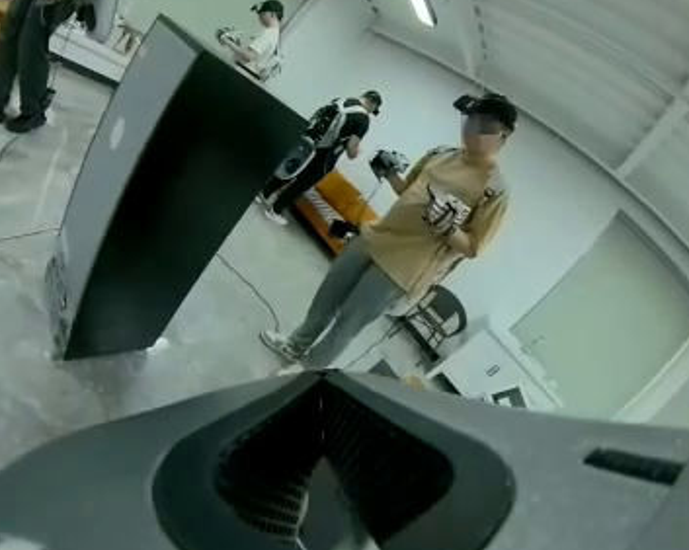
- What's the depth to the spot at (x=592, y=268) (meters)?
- About 2.66 m.
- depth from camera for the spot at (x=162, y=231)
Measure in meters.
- About 0.67 m.
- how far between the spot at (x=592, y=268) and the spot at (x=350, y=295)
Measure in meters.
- About 2.88 m.
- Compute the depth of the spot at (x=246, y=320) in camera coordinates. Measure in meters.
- About 1.69 m.
